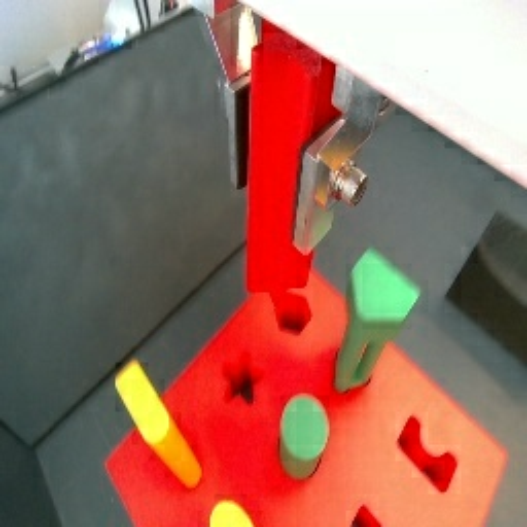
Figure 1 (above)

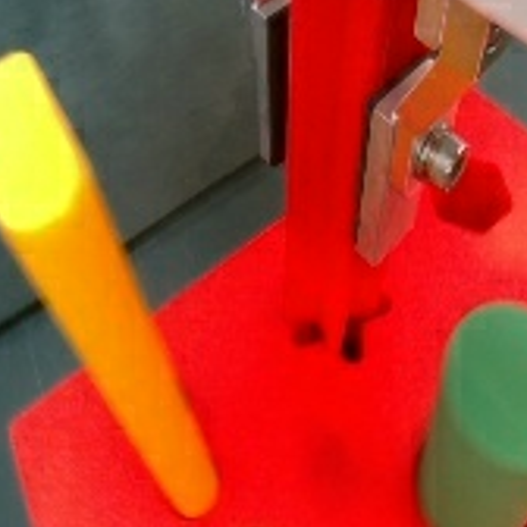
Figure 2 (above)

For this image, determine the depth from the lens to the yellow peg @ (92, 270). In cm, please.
8.8
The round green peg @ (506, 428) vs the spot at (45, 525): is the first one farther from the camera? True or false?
False.
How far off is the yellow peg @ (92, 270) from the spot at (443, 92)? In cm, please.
7.6
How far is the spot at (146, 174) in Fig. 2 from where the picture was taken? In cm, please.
27.7
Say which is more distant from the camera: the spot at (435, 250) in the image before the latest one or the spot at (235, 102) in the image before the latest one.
spot at (435, 250) in the image before the latest one
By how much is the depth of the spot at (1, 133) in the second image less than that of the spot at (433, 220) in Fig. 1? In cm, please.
34.6
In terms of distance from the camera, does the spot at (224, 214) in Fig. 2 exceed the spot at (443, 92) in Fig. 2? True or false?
True.
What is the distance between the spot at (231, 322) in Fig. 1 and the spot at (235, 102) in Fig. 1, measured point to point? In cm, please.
20.4
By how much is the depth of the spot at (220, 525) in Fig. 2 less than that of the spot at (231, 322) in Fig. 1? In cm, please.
16.4
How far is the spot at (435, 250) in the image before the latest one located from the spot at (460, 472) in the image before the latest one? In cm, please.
22.4
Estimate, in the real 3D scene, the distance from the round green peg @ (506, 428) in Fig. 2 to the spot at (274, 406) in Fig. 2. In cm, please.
8.3
